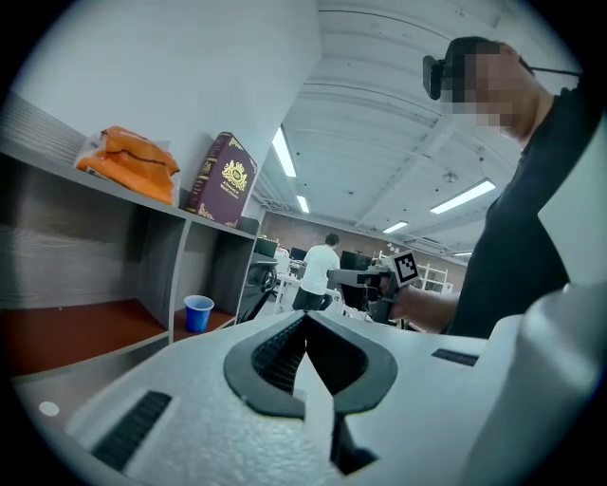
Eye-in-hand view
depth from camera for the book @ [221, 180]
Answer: Around 31.0 cm.
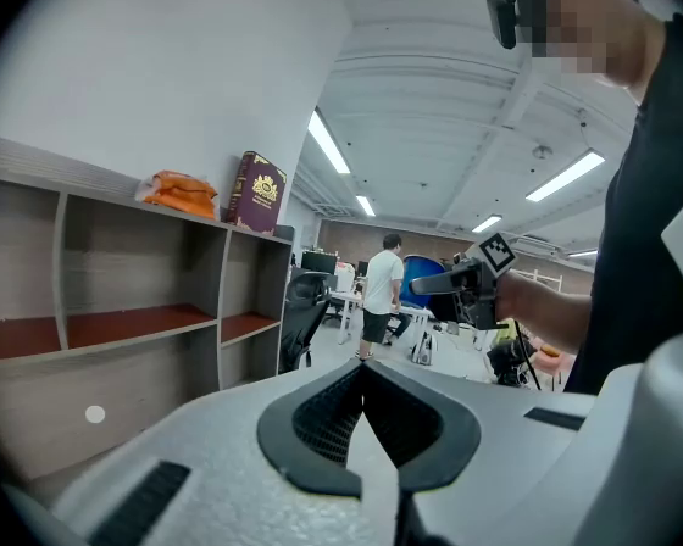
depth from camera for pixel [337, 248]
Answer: Around 467.1 cm.
